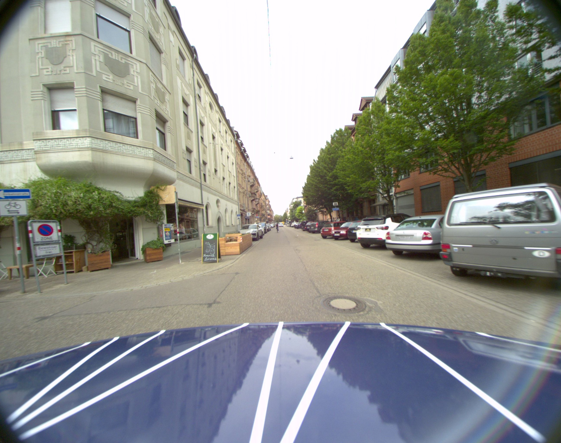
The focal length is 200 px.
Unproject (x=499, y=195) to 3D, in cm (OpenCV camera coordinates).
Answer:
(1351, -177, 1223)

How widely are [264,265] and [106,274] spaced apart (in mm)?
6242

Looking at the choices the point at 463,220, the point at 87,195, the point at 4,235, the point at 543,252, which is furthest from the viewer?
the point at 4,235

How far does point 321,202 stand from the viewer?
33707mm

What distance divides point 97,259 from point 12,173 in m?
5.07

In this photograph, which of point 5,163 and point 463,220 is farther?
point 5,163

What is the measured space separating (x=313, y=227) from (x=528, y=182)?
17.3 metres

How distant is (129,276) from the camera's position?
24.1 feet

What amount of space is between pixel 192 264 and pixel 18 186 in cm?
752

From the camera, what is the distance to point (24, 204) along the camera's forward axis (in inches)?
223

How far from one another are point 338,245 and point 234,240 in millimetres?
7501

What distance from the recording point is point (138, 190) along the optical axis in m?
8.98

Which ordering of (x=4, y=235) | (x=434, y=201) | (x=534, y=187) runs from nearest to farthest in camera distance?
(x=4, y=235) → (x=534, y=187) → (x=434, y=201)

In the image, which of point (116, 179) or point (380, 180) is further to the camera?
point (380, 180)

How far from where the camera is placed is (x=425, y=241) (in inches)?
244

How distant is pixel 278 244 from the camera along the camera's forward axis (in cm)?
1533

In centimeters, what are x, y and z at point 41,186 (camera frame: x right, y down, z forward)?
(-868, -136, 712)

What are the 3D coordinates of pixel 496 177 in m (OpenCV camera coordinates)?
(13.41, -2.88, 12.29)

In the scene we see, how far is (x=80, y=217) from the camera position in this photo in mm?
7178

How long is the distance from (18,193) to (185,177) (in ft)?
24.4

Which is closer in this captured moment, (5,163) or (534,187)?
(5,163)

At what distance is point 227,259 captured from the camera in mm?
9566

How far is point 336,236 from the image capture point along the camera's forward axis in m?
15.0
